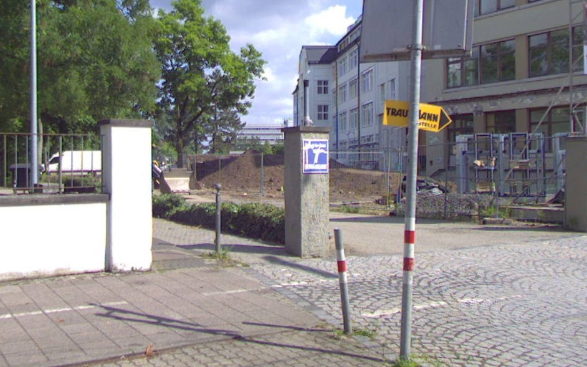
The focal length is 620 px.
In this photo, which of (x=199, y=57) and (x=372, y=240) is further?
(x=199, y=57)

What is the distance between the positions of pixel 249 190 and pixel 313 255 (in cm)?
2068

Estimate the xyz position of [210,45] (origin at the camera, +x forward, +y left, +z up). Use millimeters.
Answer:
(37695, 5179, 8195)

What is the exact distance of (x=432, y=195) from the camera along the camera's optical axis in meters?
21.5

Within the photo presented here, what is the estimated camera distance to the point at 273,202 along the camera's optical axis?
12.3 m

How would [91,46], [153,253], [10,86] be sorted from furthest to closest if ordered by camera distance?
[10,86] > [91,46] > [153,253]

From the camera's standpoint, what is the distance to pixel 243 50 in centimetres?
3848

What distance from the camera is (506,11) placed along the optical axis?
3899 centimetres

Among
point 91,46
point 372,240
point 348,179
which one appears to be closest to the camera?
point 372,240

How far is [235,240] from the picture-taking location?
1066 centimetres

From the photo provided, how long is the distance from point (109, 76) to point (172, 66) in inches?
989

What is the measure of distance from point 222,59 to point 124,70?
2082 cm

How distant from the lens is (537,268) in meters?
9.55

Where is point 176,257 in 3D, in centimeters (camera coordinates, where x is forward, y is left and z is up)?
(865, 166, -101)

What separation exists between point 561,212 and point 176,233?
9.50 m

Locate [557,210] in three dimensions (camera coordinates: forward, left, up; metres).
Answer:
(15.83, -6.16, -0.61)

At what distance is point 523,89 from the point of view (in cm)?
3836

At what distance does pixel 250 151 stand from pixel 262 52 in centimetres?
1069

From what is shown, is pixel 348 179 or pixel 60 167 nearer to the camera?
pixel 60 167

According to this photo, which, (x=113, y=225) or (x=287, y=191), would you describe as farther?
(x=287, y=191)

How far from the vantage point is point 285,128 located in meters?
9.72

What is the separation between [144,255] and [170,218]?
21.5ft

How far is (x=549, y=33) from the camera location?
38523 millimetres
